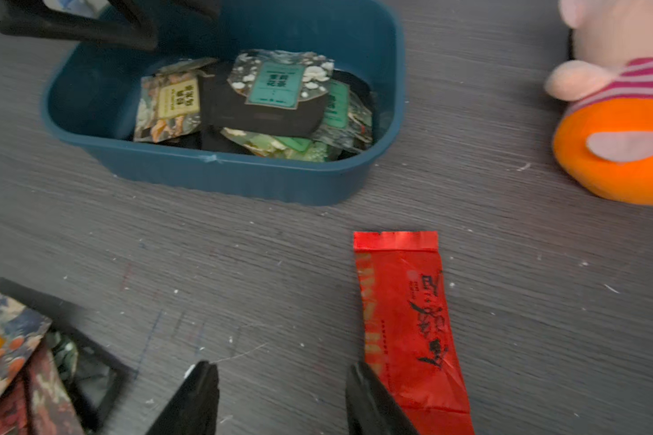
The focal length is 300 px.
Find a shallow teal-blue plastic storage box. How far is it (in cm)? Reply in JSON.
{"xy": [227, 180], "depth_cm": 20.1}
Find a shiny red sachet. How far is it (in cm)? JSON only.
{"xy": [406, 328], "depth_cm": 17.3}
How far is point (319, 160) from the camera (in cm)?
20.5
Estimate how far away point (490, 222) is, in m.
0.210
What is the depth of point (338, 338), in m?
0.184
